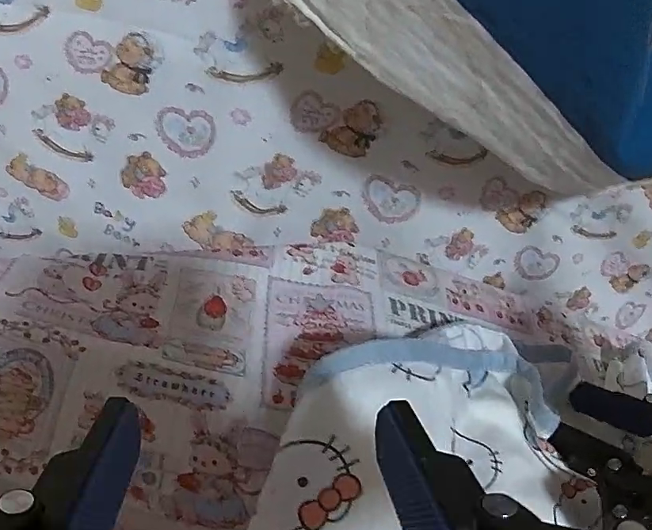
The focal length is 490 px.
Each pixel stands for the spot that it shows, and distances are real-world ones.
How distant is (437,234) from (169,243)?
17.2cm

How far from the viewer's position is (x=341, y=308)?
0.233 m

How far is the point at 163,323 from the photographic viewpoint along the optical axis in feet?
0.651

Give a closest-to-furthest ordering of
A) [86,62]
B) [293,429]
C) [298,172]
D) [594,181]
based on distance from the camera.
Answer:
[293,429], [594,181], [86,62], [298,172]

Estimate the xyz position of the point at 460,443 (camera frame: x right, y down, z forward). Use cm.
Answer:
(6.2, 7.8, 20.3)

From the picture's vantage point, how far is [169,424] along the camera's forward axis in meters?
0.164

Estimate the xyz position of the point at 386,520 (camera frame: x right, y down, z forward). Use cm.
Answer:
(2.2, 8.3, 14.3)

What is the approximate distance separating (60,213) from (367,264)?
0.205m

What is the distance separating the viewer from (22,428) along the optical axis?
0.136 m

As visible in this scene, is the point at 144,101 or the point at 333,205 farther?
the point at 333,205

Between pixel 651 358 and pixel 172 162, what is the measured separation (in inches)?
15.94

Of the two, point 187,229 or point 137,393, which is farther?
point 187,229

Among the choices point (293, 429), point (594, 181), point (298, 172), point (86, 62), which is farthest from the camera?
point (298, 172)

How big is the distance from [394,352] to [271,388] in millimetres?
54

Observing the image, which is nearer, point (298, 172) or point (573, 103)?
point (573, 103)

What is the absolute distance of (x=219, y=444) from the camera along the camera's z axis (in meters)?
0.166

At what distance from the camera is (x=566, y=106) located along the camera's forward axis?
0.520 ft

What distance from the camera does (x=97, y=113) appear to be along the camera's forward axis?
244 mm

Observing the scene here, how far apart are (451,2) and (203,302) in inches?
6.32

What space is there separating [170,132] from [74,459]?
212mm

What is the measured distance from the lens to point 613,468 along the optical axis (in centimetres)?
18.5

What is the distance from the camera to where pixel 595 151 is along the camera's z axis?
0.170 m

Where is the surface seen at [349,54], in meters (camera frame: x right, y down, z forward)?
(0.011, -0.079, 0.172)
